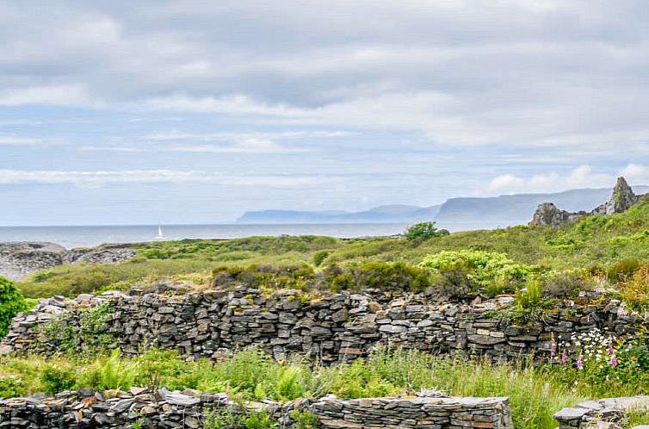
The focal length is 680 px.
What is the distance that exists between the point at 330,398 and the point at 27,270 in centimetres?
5221

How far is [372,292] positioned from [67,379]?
23.4 ft

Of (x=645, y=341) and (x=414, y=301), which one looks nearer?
(x=645, y=341)

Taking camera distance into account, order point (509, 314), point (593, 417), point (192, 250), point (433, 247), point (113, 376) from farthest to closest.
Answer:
1. point (192, 250)
2. point (433, 247)
3. point (509, 314)
4. point (113, 376)
5. point (593, 417)

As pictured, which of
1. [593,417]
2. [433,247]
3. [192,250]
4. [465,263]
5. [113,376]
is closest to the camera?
[593,417]

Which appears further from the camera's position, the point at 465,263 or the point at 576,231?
the point at 576,231

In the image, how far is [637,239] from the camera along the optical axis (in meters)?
22.2

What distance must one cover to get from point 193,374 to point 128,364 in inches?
46.2

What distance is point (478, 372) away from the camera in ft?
32.5

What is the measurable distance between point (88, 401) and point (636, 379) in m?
8.37

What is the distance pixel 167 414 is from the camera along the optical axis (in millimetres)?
8852

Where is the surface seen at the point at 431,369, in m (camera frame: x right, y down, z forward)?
(1.76, 2.54, 11.12)

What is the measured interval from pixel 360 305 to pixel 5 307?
9.50 m

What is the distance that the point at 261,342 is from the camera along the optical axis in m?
14.1

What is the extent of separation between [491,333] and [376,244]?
20.7m

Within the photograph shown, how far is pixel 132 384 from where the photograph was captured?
32.3 feet

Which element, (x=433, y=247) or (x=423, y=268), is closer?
(x=423, y=268)

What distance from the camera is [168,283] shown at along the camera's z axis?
16.6 metres

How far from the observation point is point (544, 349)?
12.1 m

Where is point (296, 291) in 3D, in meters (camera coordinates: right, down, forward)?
(-0.60, 1.66, 14.59)

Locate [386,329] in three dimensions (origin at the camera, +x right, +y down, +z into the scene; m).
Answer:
(1.21, 2.23, 13.16)

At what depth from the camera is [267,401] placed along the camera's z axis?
8.79 metres

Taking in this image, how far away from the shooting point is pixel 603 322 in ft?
39.3
